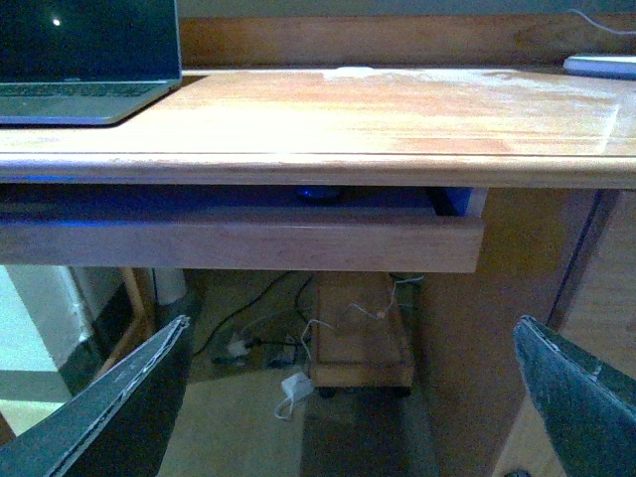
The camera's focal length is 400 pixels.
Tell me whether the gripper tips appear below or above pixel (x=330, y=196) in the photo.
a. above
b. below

b.

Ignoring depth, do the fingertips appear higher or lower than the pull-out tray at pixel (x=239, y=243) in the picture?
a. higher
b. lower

b.

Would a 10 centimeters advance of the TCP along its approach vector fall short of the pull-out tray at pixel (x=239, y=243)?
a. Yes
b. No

a.

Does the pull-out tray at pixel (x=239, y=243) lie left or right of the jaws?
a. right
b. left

b.

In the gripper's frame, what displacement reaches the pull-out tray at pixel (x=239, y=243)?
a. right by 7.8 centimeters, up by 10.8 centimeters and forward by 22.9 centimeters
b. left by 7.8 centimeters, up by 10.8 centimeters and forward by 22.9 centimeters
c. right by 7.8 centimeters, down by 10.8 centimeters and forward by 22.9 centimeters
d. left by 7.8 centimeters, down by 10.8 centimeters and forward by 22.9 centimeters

d.

